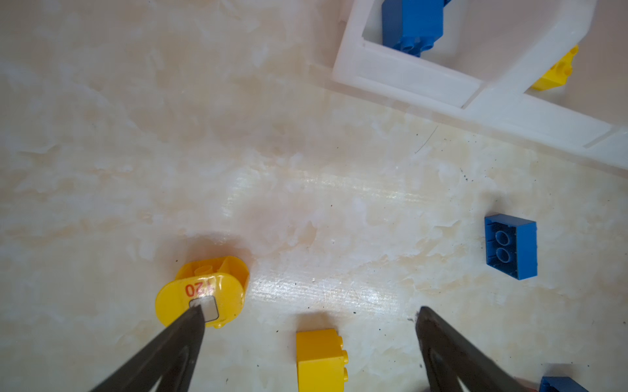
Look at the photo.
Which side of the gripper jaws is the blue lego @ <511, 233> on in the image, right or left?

Right.

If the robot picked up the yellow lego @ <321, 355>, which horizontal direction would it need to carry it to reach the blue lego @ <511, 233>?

Right.

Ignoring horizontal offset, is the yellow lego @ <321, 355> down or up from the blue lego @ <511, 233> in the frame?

Down.

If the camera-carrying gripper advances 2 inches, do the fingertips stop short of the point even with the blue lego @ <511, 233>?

Yes.

